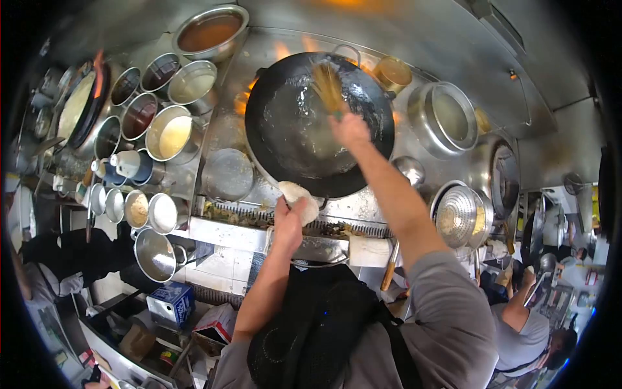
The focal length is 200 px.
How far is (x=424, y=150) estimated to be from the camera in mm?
789

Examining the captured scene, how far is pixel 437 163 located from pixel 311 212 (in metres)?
0.714

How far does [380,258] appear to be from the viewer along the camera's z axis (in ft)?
2.067

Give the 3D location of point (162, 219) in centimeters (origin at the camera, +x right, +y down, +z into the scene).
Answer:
(-45.5, 8.1, 48.8)

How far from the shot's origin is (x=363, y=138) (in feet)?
1.433

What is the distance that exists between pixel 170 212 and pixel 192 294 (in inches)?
46.99

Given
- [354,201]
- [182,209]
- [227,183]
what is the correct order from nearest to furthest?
[182,209]
[227,183]
[354,201]

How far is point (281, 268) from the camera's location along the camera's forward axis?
385 mm

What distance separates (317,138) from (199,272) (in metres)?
1.301

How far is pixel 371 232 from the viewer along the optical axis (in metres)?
0.723

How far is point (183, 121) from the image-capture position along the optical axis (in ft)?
1.896

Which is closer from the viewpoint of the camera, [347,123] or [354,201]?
[347,123]

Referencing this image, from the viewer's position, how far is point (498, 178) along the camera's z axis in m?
0.699

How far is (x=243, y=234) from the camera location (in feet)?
1.942

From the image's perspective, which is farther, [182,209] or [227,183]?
[227,183]

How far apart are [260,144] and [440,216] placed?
70.9cm

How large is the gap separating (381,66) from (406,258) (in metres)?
0.707

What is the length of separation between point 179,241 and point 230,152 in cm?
58.1

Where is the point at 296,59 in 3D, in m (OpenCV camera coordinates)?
(-0.044, -0.412, 0.514)

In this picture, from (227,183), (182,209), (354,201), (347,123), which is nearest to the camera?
(347,123)

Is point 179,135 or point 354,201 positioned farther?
point 354,201

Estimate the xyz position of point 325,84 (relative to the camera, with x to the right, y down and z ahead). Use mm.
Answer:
(45, -331, 542)

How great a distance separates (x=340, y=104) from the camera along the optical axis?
0.526m
